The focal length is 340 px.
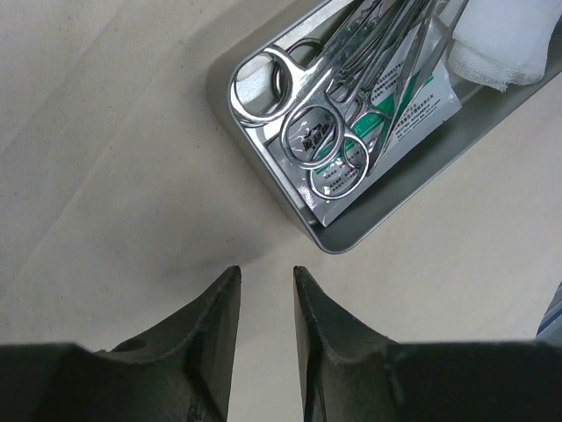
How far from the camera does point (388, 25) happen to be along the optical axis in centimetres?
14.1

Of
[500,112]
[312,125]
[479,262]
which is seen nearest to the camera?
[312,125]

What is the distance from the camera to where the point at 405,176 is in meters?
0.170

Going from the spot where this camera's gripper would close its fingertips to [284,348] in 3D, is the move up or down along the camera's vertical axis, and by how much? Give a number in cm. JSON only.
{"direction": "down", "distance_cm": 5.7}

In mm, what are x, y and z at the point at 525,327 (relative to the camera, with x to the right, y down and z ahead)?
(254, 121, 360)

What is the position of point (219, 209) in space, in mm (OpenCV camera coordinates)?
(-29, -2, 150)

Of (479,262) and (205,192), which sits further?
(479,262)

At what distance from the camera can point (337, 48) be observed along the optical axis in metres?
0.133

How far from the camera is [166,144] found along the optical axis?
129mm

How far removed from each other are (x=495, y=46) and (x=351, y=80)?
73mm

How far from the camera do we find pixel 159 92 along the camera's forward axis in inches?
4.75

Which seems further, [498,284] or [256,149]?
[498,284]

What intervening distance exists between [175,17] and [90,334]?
0.132 meters

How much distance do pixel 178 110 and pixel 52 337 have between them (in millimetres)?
108

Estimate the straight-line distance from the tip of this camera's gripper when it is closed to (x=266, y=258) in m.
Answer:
0.024

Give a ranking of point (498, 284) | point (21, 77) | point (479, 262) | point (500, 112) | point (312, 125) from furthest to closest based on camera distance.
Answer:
1. point (498, 284)
2. point (479, 262)
3. point (500, 112)
4. point (312, 125)
5. point (21, 77)

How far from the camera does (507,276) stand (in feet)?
0.987

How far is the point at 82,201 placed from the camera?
0.125m

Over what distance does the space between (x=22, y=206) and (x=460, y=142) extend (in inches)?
7.26

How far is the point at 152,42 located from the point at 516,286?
1.151ft

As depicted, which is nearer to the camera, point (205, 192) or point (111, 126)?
point (111, 126)

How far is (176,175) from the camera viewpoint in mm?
135

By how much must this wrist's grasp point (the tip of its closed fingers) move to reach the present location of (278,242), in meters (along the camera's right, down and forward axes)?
(0.004, -0.010, 0.023)

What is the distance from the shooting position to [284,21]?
0.415 feet

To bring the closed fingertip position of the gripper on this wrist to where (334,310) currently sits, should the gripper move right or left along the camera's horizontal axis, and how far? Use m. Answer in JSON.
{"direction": "right", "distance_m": 0.021}

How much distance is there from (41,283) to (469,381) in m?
0.149

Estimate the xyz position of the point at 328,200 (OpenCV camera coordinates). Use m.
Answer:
(0.020, -0.006, 0.161)
